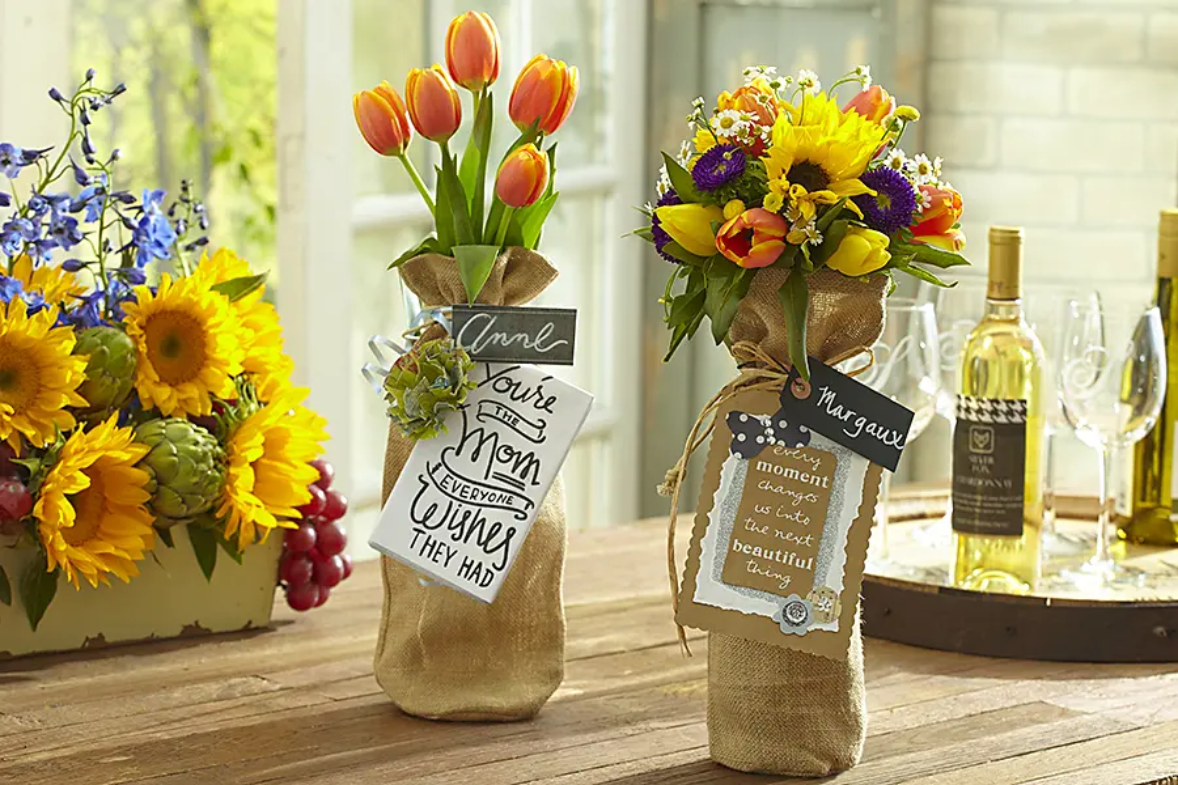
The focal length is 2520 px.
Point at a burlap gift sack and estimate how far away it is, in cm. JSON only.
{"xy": [775, 678], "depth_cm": 167.0}
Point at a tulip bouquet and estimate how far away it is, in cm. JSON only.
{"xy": [796, 199], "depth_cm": 162.6}
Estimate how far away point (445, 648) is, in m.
1.81
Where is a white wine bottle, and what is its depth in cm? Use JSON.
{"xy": [1000, 436], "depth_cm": 197.9}
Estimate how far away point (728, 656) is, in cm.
168.6
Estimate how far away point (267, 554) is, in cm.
206.3
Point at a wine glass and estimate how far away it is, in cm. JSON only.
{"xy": [1109, 404], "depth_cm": 210.1}
